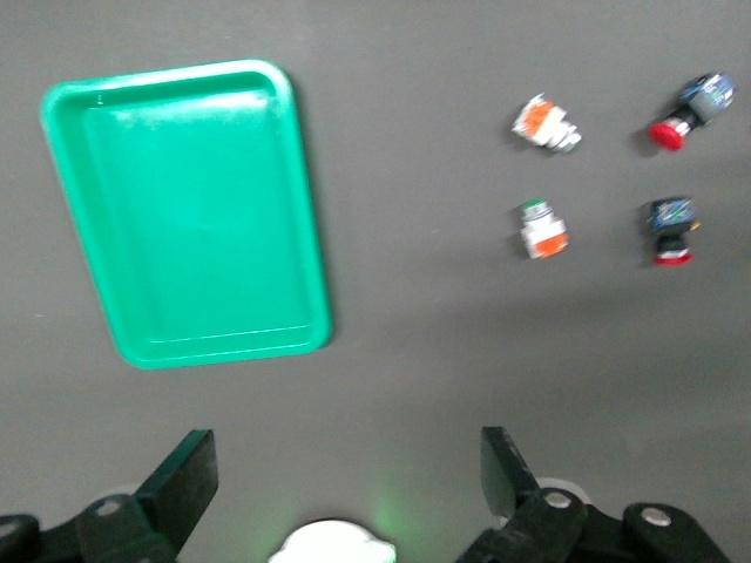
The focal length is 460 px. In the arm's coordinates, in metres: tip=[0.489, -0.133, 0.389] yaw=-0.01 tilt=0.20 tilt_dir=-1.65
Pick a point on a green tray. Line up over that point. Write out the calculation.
Green tray: at (188, 212)
Where the gripper would land: (374, 245)
Offset right in the image ≈ -0.216 m
Offset up in the image ≈ 0.045 m
Image right, in the arm's axes = (cos(yaw), sin(yaw)) = (cos(-0.01), sin(-0.01)) = (1.000, -0.010)
Image up, in the arm's axes = (-sin(yaw), cos(yaw)) = (0.010, 1.000)
Move = offset right × image right + offset up × image up = -0.216 × (1.000, -0.010) + 0.045 × (0.010, 1.000) = (-0.216, 0.047) m
New position = tip + move = (0.489, -0.133) + (-0.216, 0.047) = (0.273, -0.086) m
Length of the move = √((-0.216)² + 0.047²) = 0.221 m
Lined up to begin with (within 0.02 m)? 0.221 ≥ 0.02, so no
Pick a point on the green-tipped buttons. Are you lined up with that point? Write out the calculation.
Green-tipped buttons: at (542, 230)
Where the gripper would land: (374, 245)
Offset right in the image ≈ 0.190 m
Offset up in the image ≈ 0.019 m
Image right, in the arm's axes = (cos(yaw), sin(yaw)) = (cos(-0.01), sin(-0.01)) = (1.000, -0.010)
Image up, in the arm's axes = (-sin(yaw), cos(yaw)) = (0.010, 1.000)
Move = offset right × image right + offset up × image up = 0.190 × (1.000, -0.010) + 0.019 × (0.010, 1.000) = (0.190, 0.017) m
New position = tip + move = (0.489, -0.133) + (0.190, 0.017) = (0.679, -0.116) m
Length of the move = √(0.190² + 0.017²) = 0.191 m
Lined up (within 0.02 m)? 0.191 ≥ 0.02, so no
